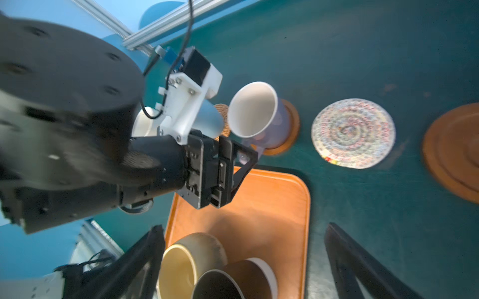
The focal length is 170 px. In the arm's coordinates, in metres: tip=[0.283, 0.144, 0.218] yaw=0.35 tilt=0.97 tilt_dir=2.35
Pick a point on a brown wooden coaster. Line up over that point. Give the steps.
Brown wooden coaster: pixel (270, 152)
Going straight down, the gripper lands at: (307, 218)
Error right in the image ≈ -0.051 m
Error up in the image ≈ 0.107 m
Image right, in the arm's axes = (cos(yaw), sin(yaw)) = (cos(0.35), sin(0.35)) = (0.939, 0.343)
Image up, in the arm's axes = (-sin(yaw), cos(yaw)) = (-0.343, 0.939)
Move = error right * image right + error up * image up = -0.051 * (0.939, 0.343) + 0.107 * (-0.343, 0.939) = (-0.085, 0.083) m
New position = tip + move = (0.283, 0.144) + (-0.085, 0.083) = (0.198, 0.227) m
Length of the move = sqrt((-0.085)^2 + 0.083^2) = 0.119 m
Lined up before moving (within 0.02 m)? 0.119 >= 0.02, so no
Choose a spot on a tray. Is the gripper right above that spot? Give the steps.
Tray: pixel (260, 226)
Going straight down, the gripper lands at: (307, 218)
Error right in the image ≈ -0.082 m
Error up in the image ≈ -0.014 m
Image right, in the arm's axes = (cos(yaw), sin(yaw)) = (cos(0.35), sin(0.35)) = (0.939, 0.343)
Image up, in the arm's axes = (-sin(yaw), cos(yaw)) = (-0.343, 0.939)
Move = error right * image right + error up * image up = -0.082 * (0.939, 0.343) + (-0.014) * (-0.343, 0.939) = (-0.072, -0.041) m
New position = tip + move = (0.283, 0.144) + (-0.072, -0.041) = (0.211, 0.103) m
Length of the move = sqrt((-0.072)^2 + (-0.041)^2) = 0.083 m
Lined up (within 0.02 m)? 0.083 >= 0.02, so no
